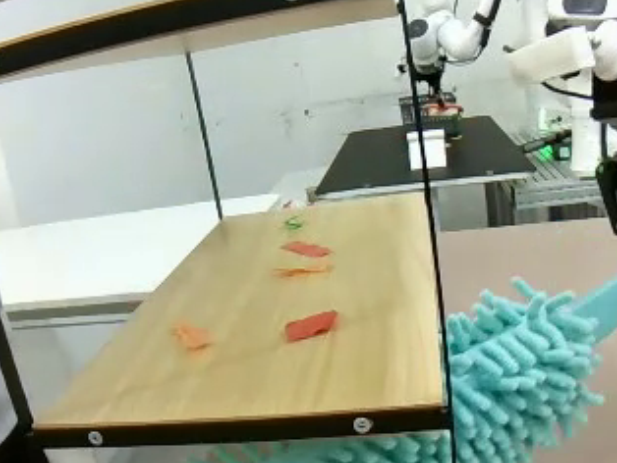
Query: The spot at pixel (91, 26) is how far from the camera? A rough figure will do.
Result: 27 cm
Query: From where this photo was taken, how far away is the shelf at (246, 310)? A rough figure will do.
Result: 43 cm
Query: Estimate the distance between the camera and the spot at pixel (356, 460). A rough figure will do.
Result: 35 cm
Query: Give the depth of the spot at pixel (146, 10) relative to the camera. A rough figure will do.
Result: 26 cm
